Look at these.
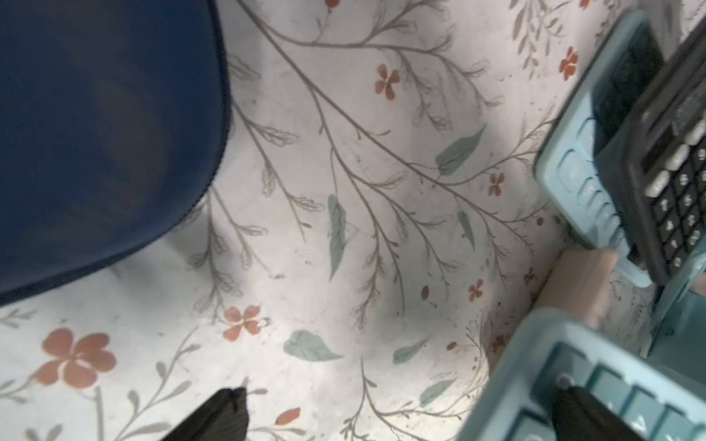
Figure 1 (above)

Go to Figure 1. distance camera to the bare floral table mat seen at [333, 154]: 12.8 cm.
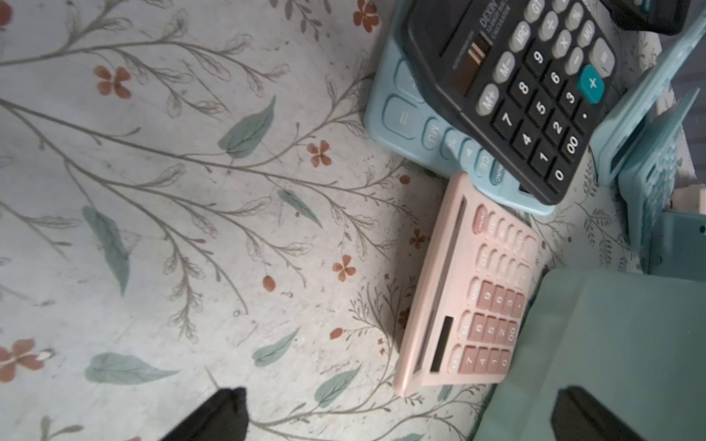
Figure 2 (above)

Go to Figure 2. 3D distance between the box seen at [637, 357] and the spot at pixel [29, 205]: 31.2 cm.
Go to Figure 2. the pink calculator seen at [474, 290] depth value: 20.7 cm.
